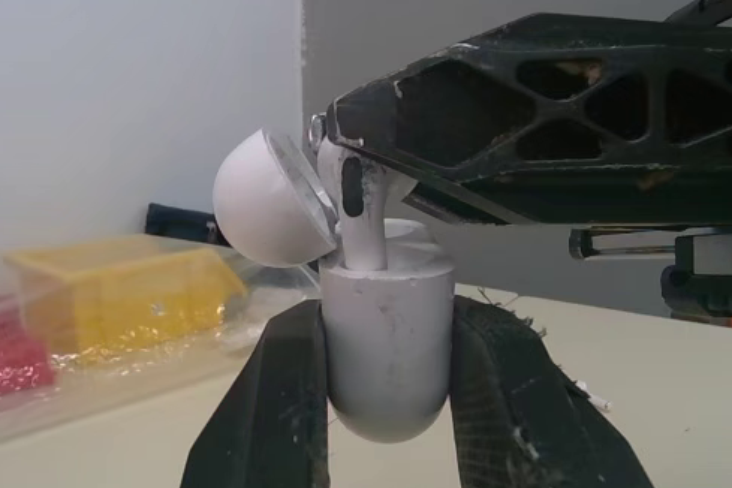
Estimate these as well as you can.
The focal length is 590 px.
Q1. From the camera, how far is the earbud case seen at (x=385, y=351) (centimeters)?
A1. 8.1 cm

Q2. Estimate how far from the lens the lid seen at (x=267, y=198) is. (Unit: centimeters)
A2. 8.0 cm

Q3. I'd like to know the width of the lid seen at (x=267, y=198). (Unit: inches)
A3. 0.6 in

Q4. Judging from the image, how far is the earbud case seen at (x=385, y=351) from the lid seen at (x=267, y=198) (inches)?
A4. 1.0 in

